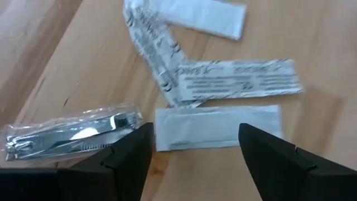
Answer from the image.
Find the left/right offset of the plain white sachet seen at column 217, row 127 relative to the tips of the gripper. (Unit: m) 0.017m right to line up with the plain white sachet seen at column 217, row 127.
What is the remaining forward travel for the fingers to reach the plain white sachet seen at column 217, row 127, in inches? It's 0.7in.
